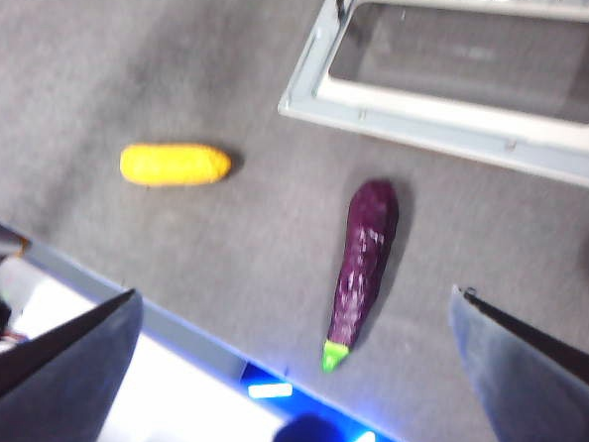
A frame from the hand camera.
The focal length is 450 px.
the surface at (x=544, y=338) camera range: 10.1 centimetres
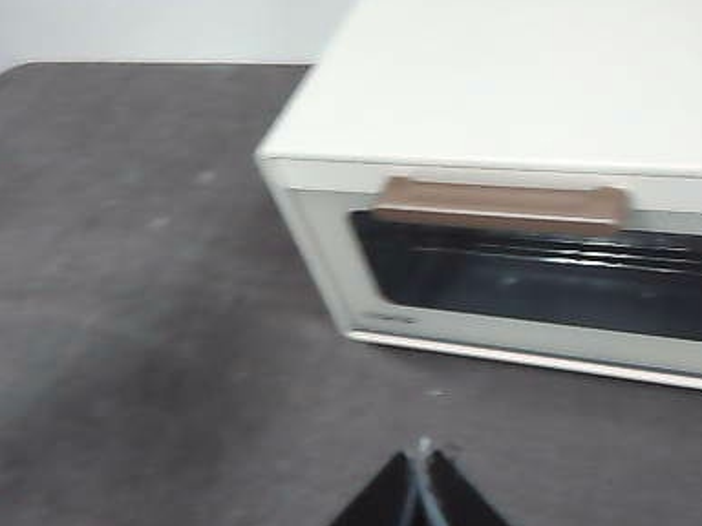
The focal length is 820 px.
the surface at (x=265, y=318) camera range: 67.9 centimetres
